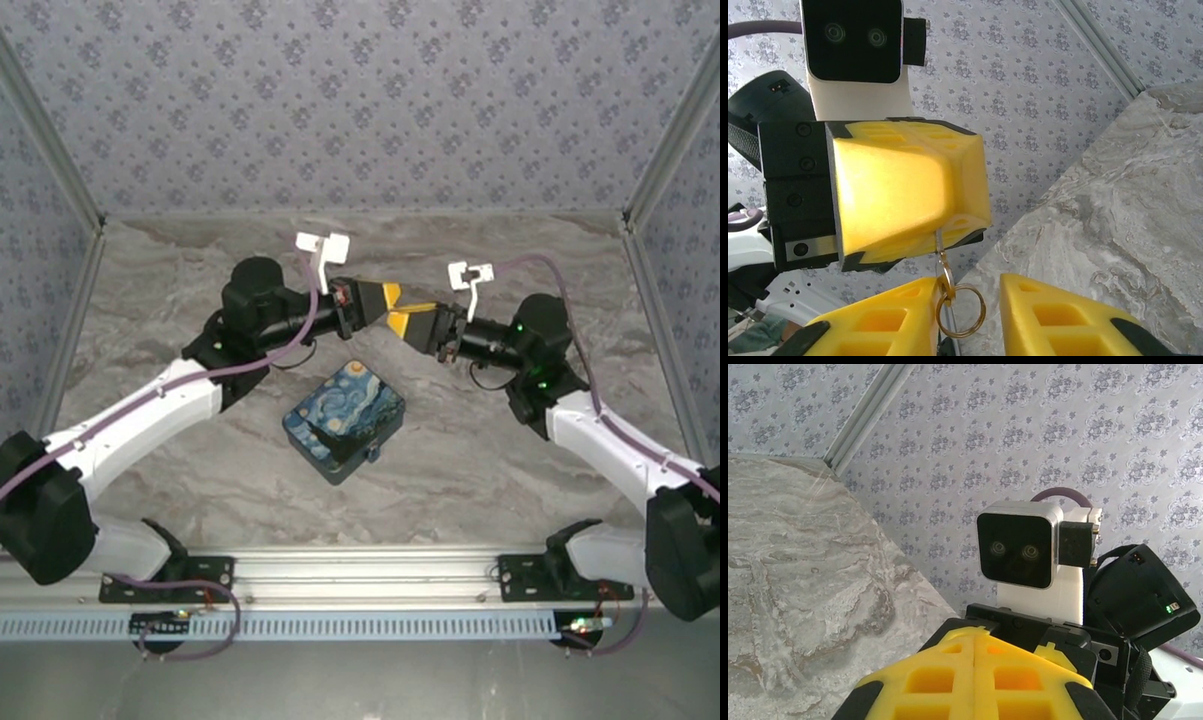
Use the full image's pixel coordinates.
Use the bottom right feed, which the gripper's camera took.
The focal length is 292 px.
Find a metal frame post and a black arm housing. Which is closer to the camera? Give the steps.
Metal frame post: at (865, 412), depth ≈ 70.4 cm
Black arm housing: at (1136, 594), depth ≈ 19.9 cm
Comparison: 19.9 < 70.4
Answer: black arm housing
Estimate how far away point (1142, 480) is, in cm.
56.7
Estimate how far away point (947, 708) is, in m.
0.06
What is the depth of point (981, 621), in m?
0.16
